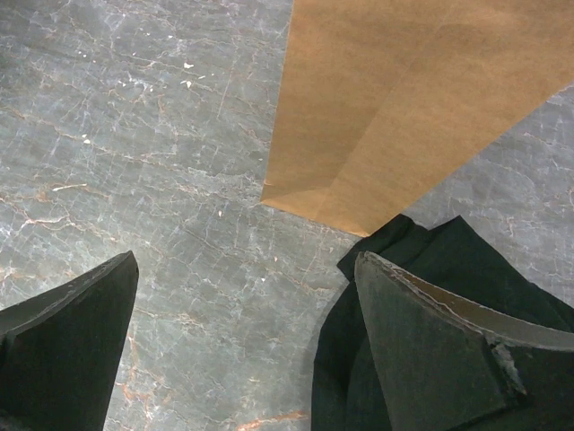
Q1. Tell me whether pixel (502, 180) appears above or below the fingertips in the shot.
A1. above

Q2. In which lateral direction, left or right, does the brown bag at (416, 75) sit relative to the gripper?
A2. right

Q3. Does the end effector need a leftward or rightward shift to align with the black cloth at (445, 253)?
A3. right

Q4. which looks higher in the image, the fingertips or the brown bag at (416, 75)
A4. the brown bag at (416, 75)

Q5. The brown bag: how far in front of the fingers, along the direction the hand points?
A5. 9.0 centimeters

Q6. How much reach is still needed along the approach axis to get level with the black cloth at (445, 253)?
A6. 12.1 centimeters

